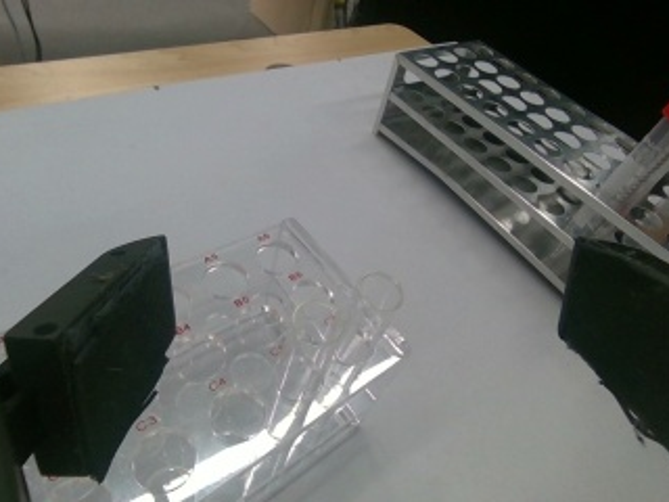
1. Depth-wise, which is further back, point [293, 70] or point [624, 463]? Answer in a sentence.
Out of point [293, 70] and point [624, 463], the one further from the camera is point [293, 70].
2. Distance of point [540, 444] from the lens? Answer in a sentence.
Point [540, 444] sits 23.6 cm from the camera.
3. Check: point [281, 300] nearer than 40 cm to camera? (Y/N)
Y
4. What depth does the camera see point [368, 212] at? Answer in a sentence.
Point [368, 212] has a depth from the camera of 32.8 cm.
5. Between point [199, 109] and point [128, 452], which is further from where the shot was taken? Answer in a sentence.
Of point [128, 452] and point [199, 109], the one farther from the camera is point [199, 109].
